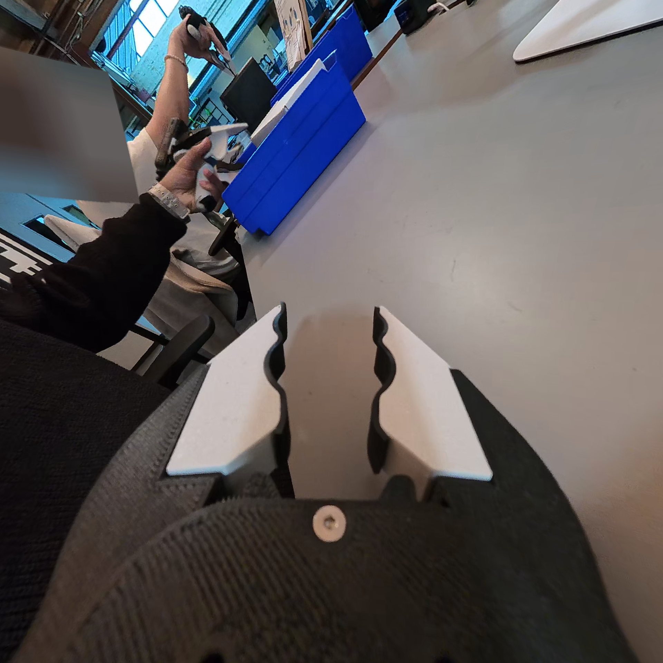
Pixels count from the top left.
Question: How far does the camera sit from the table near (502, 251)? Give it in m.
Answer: 0.173 m.

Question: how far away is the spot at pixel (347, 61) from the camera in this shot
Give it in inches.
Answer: 27.5 in.

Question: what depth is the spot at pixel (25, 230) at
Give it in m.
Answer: 3.305 m.

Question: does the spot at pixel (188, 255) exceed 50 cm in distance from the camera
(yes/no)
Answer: Yes.

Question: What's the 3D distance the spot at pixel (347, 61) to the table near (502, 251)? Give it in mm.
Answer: 823 mm.

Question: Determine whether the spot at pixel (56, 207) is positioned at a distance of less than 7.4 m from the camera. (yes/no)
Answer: Yes.

